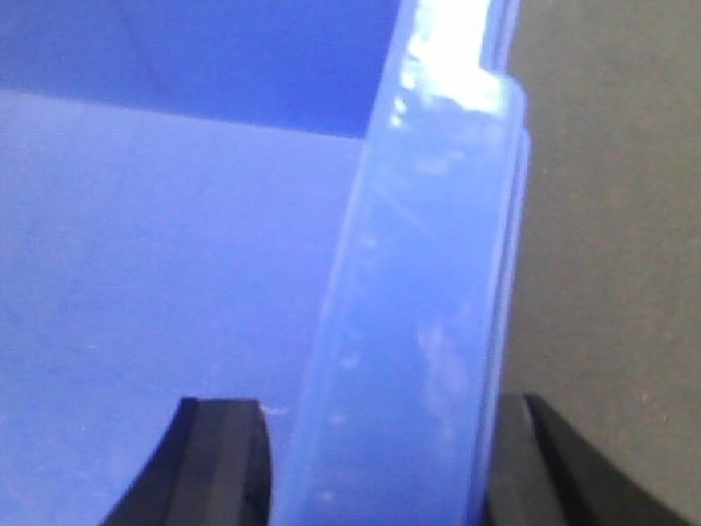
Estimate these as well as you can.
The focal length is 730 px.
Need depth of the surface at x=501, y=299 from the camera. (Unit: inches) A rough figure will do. Approximately 4 in.
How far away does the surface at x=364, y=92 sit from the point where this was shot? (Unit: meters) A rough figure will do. Approximately 0.29 m.
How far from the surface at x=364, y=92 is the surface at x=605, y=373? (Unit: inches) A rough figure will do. Approximately 11 in.
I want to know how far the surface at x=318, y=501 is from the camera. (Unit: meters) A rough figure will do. Approximately 0.09 m.
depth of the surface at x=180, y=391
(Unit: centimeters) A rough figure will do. Approximately 28 cm.
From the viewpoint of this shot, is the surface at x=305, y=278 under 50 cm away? Yes.
